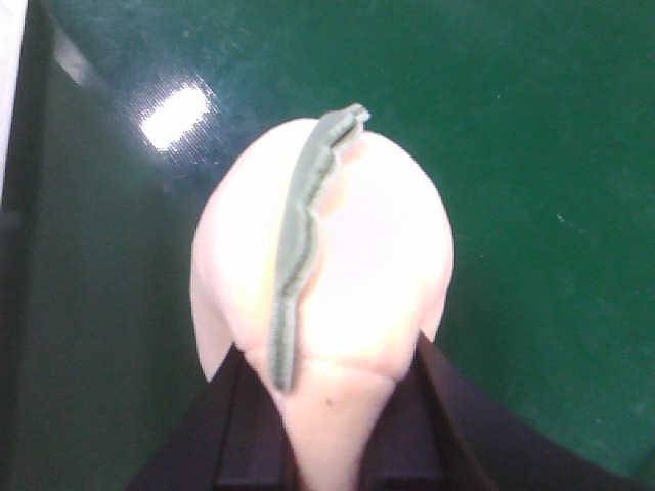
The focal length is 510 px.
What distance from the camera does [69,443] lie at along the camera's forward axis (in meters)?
0.170

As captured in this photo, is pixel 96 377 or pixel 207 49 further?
pixel 207 49

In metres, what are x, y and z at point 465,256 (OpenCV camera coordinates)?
(0.049, 0.009, 0.178)

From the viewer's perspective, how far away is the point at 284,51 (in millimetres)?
203

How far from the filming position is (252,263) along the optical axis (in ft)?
0.311

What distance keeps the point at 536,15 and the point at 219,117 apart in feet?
0.438

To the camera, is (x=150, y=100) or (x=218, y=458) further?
(x=150, y=100)

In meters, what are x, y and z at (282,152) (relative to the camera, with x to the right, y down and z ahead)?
(-0.009, -0.016, 0.101)

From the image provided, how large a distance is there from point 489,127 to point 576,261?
0.191 ft

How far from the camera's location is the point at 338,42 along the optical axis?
0.204 metres

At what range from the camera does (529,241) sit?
17.8 cm

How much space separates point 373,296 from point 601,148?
0.141m

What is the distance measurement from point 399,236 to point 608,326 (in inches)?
4.44

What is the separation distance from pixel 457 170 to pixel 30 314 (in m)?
0.166

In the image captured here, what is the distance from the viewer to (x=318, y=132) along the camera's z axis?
0.096 meters

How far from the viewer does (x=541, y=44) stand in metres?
0.201

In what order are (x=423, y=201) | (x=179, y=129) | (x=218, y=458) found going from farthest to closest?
1. (x=179, y=129)
2. (x=423, y=201)
3. (x=218, y=458)

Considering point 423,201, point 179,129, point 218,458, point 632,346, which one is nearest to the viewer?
point 218,458

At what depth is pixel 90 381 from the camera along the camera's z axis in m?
0.170

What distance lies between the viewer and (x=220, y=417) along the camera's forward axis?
3.35 inches

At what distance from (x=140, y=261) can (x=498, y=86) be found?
0.490 feet

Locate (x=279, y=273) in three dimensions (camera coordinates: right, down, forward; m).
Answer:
(-0.008, 0.008, 0.088)

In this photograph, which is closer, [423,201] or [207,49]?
[423,201]
